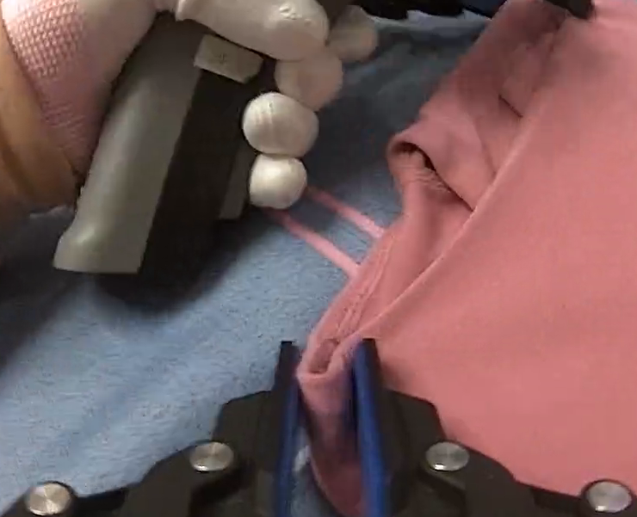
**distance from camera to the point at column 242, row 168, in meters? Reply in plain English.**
From where the picture was taken, the point at column 242, row 168 is about 0.14 meters away.

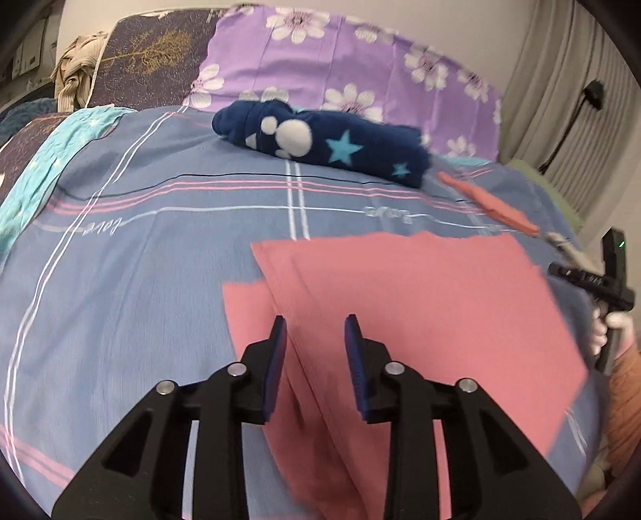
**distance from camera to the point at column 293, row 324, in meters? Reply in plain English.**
From where the picture was taken, the point at column 293, row 324 is about 0.16 meters away.

